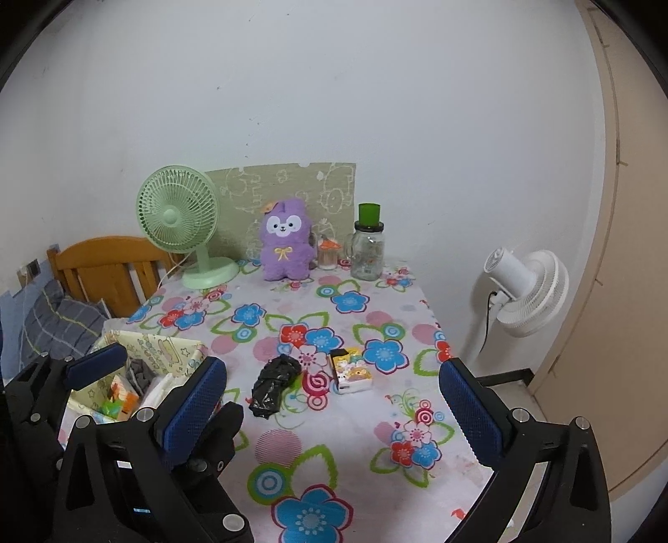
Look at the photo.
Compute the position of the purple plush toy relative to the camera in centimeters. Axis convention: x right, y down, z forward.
(-11.1, -7.5, 62.4)

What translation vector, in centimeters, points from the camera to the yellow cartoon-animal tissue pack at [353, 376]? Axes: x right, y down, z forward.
(3.1, 12.7, 34.7)

